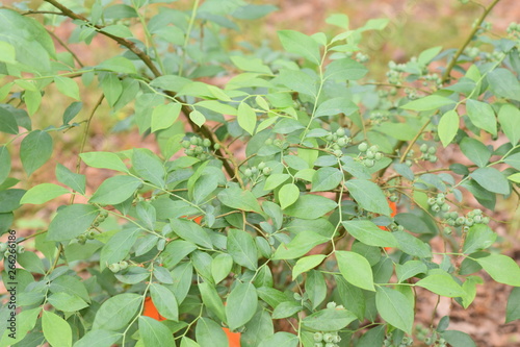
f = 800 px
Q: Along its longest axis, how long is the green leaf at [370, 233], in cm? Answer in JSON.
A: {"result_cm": 4.9}
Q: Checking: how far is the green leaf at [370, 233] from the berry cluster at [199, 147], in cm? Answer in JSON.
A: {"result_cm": 21.5}
